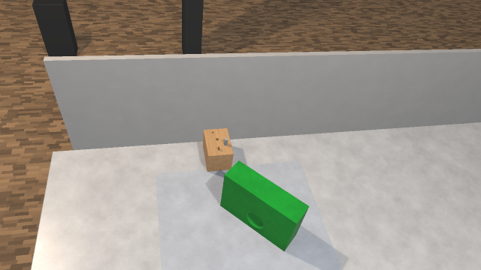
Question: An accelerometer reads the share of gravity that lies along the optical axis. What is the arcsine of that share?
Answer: Around 47 degrees

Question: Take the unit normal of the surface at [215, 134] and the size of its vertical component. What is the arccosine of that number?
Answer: Around 0 degrees

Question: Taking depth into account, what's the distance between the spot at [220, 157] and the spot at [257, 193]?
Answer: Around 21.3 centimetres

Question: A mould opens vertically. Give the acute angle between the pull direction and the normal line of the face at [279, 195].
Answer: Around 0 degrees

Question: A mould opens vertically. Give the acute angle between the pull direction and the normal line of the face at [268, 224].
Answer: Around 90 degrees

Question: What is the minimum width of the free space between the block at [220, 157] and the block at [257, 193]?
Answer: Around 8.1 centimetres

